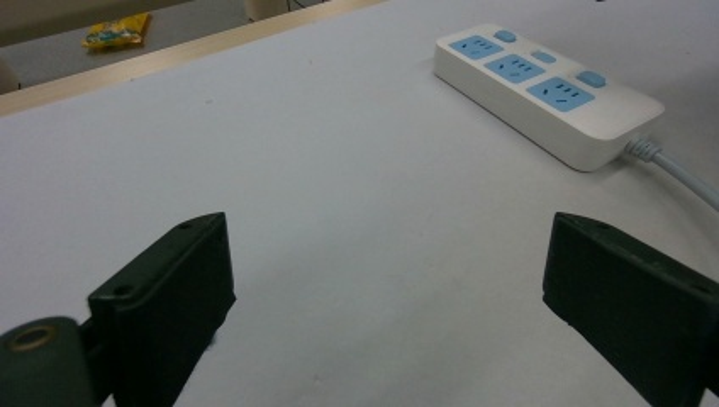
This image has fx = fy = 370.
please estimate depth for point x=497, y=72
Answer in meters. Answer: 0.277 m.
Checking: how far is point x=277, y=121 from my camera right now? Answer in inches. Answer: Estimated at 11.7 in.
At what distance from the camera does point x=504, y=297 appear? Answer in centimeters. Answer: Depth: 18.9 cm.
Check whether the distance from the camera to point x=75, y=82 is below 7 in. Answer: no
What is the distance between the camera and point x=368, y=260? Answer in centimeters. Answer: It's about 20.7 cm away.
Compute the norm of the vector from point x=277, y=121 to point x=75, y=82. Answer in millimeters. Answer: I get 242 mm.
